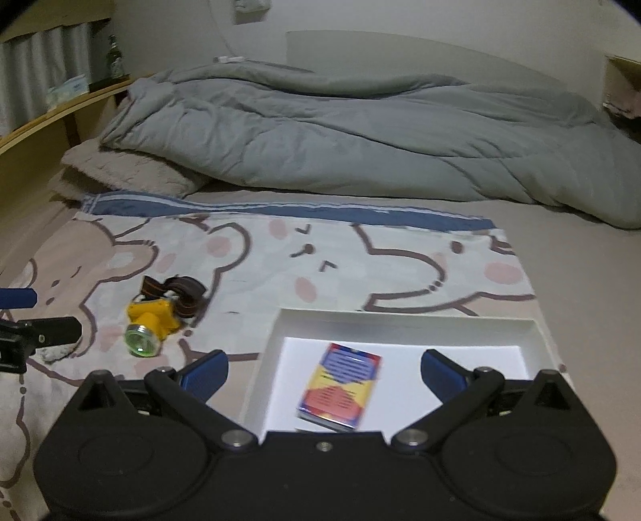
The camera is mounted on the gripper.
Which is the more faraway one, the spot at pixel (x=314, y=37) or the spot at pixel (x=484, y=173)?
the spot at pixel (x=314, y=37)
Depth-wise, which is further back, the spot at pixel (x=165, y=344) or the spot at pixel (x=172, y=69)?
the spot at pixel (x=172, y=69)
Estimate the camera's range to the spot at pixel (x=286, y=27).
80.7 cm
